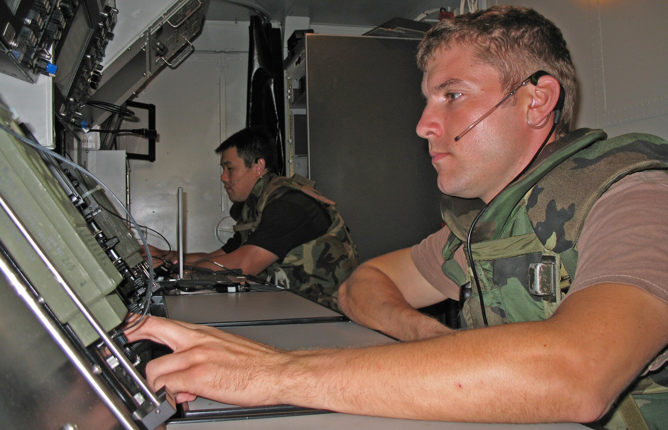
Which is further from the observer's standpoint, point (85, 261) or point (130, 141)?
point (130, 141)

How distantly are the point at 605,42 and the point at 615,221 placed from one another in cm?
155

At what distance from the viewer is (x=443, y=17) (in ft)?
10.0

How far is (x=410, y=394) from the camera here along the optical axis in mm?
580

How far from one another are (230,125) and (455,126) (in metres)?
3.56

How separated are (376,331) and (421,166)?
2363mm

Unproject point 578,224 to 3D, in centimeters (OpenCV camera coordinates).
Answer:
(42, 2, 77)

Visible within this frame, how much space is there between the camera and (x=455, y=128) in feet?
3.53

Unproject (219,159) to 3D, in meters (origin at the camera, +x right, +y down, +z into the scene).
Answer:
(-1.09, -0.53, 4.28)

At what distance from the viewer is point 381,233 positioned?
327cm

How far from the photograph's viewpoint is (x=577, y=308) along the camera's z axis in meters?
0.60

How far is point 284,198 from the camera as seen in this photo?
259 cm

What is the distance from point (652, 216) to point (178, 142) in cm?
410

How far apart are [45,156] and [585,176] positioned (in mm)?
1326

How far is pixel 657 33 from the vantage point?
1.58 meters

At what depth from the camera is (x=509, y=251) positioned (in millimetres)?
958

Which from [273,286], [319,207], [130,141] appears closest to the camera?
[273,286]

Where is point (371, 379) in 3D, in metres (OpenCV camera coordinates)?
(0.05, 0.22, 0.60)

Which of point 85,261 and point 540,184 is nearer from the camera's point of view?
point 85,261

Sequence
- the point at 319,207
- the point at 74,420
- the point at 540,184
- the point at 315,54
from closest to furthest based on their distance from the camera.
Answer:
the point at 74,420
the point at 540,184
the point at 319,207
the point at 315,54

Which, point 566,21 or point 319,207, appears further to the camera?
point 319,207

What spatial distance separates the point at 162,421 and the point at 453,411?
364mm

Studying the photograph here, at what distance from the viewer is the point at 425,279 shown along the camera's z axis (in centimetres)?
142
